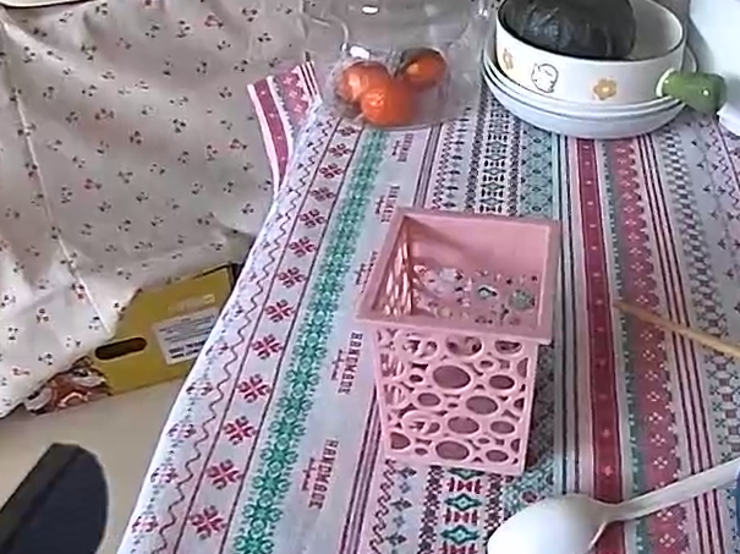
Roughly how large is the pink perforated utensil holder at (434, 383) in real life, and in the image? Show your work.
True span ≈ 11.8 cm
Edges: (442, 464), (464, 213)
Apparent span = √((464 − 442)² + (464 − 213)²) = 252 px
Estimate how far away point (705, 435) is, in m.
0.353
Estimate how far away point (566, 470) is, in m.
0.344
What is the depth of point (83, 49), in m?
0.625
